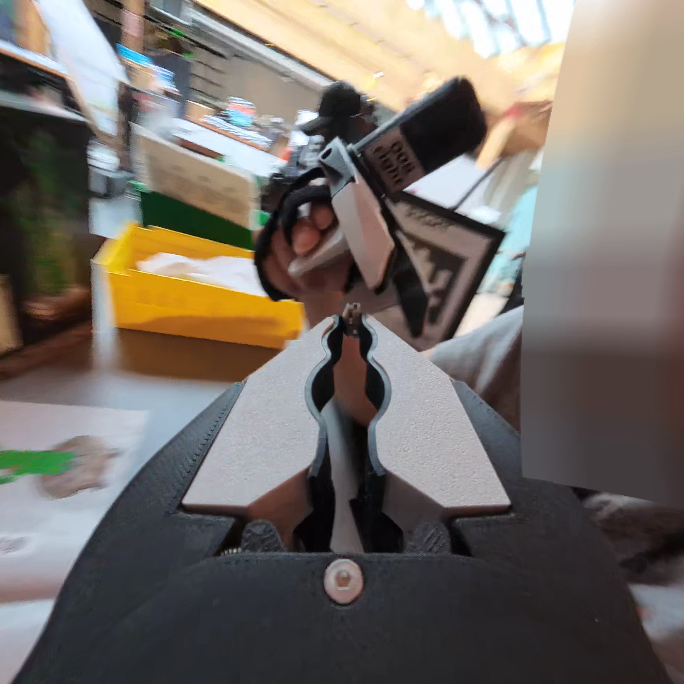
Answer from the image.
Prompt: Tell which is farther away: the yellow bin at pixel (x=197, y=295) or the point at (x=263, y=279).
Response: yellow bin at pixel (x=197, y=295)

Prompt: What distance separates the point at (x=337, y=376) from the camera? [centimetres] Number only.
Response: 43.7

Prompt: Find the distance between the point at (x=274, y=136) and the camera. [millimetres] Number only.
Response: 4086

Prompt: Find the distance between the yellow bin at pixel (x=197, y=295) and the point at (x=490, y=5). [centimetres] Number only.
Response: 708.0

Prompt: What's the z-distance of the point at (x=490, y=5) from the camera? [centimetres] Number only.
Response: 498.7

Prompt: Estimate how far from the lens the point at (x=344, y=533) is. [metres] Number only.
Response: 0.350

